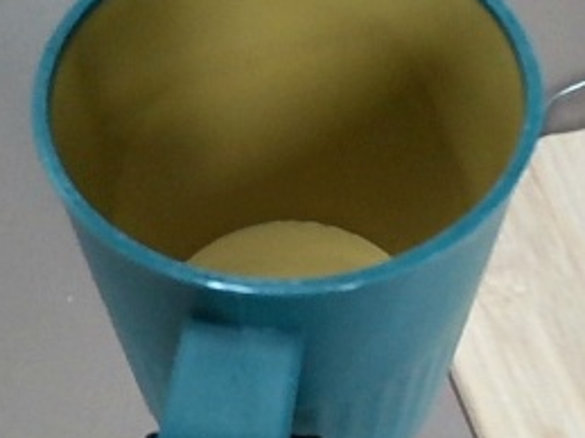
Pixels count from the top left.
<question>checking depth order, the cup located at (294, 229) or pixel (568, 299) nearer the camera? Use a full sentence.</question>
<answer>Out of the cup located at (294, 229) and pixel (568, 299), closest to the camera is the cup located at (294, 229).</answer>
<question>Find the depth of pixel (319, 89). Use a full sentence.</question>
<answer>Pixel (319, 89) has a depth from the camera of 7.6 inches.</answer>
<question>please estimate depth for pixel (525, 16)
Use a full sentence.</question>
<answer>The scene depth at pixel (525, 16) is 16.4 inches.</answer>
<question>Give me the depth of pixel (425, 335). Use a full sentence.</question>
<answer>Looking through the camera, pixel (425, 335) is about 5.8 inches away.</answer>
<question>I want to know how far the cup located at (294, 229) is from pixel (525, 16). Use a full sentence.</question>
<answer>The segment joining the cup located at (294, 229) and pixel (525, 16) has a length of 9.3 inches.</answer>
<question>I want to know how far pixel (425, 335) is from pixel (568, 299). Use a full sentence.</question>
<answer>Between pixel (425, 335) and pixel (568, 299), the distance is 10.0 inches.</answer>
